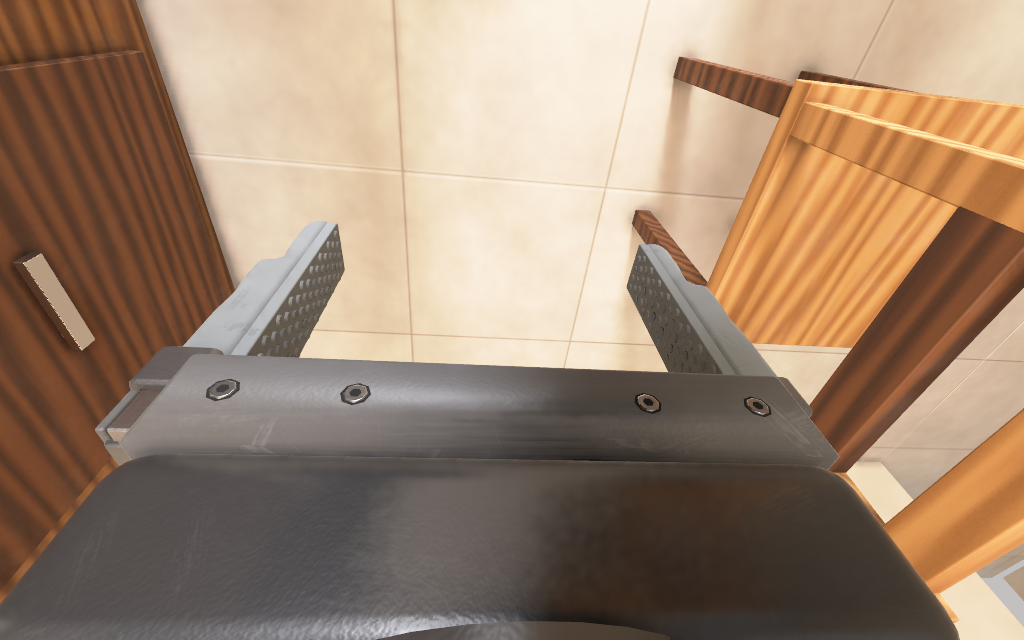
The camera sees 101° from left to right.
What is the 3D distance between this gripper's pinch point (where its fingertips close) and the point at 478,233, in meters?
0.979

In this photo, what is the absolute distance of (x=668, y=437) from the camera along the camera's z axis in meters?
0.069

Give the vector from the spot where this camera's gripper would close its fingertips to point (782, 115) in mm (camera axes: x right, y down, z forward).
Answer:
(362, -243, 390)

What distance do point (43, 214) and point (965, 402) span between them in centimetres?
269.8

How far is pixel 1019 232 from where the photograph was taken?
1.004ft

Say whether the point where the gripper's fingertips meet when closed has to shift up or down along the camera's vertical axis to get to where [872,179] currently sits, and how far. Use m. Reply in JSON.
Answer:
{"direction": "up", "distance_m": 0.169}

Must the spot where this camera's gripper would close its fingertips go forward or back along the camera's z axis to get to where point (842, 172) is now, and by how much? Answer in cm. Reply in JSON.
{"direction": "forward", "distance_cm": 41.0}

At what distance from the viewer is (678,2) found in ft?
2.760

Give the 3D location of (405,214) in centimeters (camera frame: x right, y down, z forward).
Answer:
(-27.1, -26.9, 107.4)

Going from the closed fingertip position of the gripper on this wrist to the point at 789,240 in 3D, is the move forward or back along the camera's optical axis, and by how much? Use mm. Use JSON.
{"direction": "forward", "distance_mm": 468}

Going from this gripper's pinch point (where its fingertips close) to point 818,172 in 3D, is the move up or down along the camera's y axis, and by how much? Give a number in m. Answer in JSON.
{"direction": "up", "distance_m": 0.175}

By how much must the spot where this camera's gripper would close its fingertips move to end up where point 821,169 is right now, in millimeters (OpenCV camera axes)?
(424, -178, 406)

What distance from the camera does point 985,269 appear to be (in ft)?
1.067

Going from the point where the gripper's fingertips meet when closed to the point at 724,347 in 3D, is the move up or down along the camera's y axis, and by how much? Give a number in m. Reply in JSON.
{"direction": "down", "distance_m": 0.031}

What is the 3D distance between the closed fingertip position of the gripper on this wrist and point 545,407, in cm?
9.9

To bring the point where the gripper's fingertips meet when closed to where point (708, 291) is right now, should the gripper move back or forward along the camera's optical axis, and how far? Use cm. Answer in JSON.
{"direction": "back", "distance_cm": 2.6}

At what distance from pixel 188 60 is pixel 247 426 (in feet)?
3.755

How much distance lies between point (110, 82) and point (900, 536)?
1.246 m

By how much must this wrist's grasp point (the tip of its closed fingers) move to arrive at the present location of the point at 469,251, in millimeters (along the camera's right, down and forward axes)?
(-108, -162, 984)

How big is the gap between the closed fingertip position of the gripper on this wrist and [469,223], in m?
0.968
